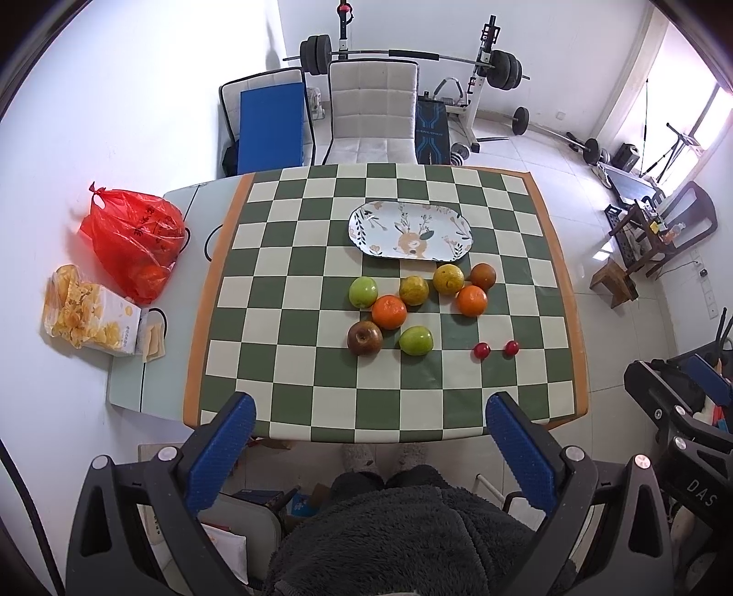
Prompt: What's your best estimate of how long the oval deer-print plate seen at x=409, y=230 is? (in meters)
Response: about 0.276 meters

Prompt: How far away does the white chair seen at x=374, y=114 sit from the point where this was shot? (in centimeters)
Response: about 106.7 centimeters

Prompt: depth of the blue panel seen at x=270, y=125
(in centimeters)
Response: about 94.5 centimeters

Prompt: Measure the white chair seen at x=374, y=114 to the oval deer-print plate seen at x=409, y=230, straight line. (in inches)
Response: about 34.0 inches

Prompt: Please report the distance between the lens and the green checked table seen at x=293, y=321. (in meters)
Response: about 0.537 meters

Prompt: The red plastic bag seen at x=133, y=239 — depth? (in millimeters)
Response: about 450 millimeters

